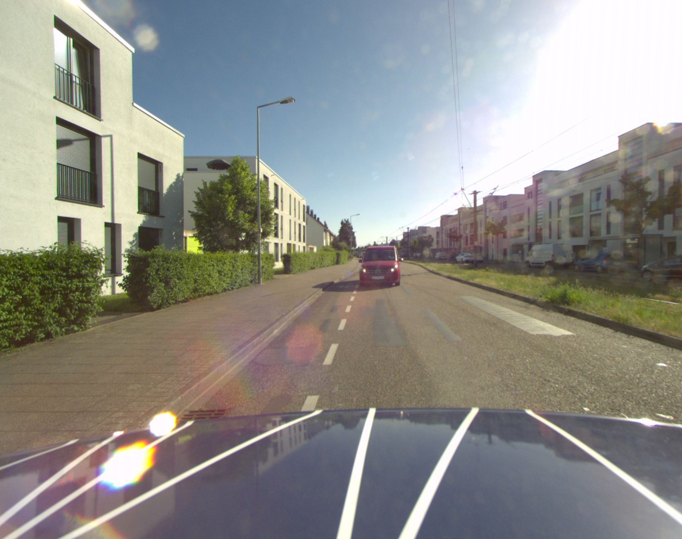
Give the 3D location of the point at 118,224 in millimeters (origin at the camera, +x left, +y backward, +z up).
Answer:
(7750, -11657, 1618)

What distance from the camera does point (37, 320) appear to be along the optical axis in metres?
5.41

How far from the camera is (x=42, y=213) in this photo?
918cm

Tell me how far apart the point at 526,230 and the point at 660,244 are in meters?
23.9

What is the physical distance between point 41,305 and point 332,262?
2894 cm

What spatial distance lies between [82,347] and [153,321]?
1.89m

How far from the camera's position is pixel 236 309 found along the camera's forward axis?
9.01 m

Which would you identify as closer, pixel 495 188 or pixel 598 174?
pixel 495 188

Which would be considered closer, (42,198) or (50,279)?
(50,279)

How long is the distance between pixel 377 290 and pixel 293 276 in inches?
335

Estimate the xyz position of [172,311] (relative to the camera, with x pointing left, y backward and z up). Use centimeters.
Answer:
(442, -875, -111)

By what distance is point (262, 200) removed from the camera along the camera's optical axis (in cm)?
1602

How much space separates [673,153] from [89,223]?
3806 centimetres

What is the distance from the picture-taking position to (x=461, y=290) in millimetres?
12213

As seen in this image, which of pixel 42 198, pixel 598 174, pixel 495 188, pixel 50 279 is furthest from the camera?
pixel 598 174

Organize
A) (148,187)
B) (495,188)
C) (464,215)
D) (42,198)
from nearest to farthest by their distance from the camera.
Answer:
(42,198) < (148,187) < (495,188) < (464,215)

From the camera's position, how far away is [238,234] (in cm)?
1532

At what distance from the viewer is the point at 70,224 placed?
10.1 meters

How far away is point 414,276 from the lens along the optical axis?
19055 millimetres

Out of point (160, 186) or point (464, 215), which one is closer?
point (160, 186)

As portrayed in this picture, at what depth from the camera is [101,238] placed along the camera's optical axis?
11.0 m

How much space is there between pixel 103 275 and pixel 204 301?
168 inches

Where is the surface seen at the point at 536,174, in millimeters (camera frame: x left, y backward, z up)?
(-29220, -41691, 14083)
